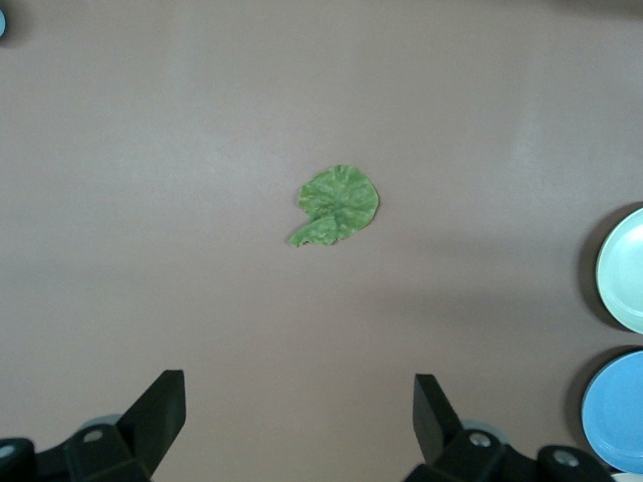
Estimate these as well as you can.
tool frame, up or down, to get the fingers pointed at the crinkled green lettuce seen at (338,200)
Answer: Up.
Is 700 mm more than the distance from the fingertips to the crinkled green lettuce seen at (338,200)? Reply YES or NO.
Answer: YES.
